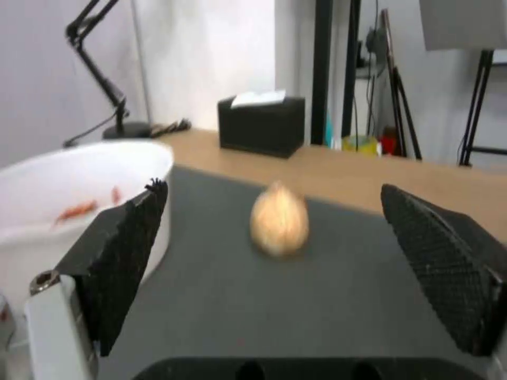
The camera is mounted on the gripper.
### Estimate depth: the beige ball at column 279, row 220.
31.4 cm

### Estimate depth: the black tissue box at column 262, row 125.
61.0 cm

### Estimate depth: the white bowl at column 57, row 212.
36.3 cm

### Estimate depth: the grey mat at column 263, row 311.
26.5 cm

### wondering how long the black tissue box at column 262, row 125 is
22.0 cm

